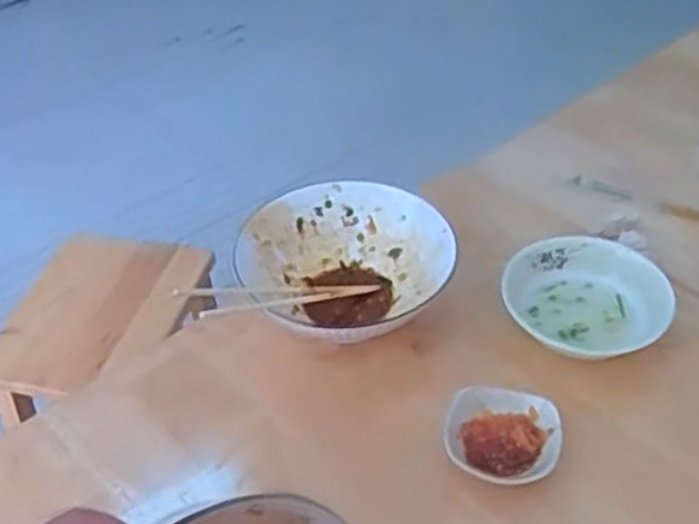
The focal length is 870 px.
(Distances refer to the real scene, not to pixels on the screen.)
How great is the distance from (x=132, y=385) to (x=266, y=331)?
0.429 feet

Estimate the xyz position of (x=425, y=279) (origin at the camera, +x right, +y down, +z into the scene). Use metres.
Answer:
(0.071, 0.016, 0.814)

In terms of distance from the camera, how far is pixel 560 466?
69.1 cm

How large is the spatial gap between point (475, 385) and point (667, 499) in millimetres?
173

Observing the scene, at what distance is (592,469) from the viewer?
0.690m

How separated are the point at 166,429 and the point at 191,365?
6.8cm

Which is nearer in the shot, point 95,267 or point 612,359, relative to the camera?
point 612,359

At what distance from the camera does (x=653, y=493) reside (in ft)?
2.207

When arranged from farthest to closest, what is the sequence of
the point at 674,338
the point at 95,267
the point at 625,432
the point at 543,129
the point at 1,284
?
the point at 1,284, the point at 95,267, the point at 543,129, the point at 674,338, the point at 625,432

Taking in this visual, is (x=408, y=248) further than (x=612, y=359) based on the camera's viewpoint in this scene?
Yes

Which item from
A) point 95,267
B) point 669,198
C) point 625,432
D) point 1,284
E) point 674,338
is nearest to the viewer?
point 625,432

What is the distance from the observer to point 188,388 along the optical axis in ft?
2.566

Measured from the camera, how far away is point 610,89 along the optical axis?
112.5 cm

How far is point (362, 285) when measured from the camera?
838 mm

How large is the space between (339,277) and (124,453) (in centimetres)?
26.1

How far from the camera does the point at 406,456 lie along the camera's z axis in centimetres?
70.3

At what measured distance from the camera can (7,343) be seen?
49.44 inches

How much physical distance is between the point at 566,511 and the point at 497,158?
47.7 centimetres

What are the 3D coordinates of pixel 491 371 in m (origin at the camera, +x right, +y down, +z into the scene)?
(0.124, 0.096, 0.759)

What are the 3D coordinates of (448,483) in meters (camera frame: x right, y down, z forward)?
(0.078, 0.176, 0.685)

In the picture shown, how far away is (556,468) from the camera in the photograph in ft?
2.264

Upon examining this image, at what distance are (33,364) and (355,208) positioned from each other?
2.059 ft

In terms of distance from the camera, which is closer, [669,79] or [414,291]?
[414,291]
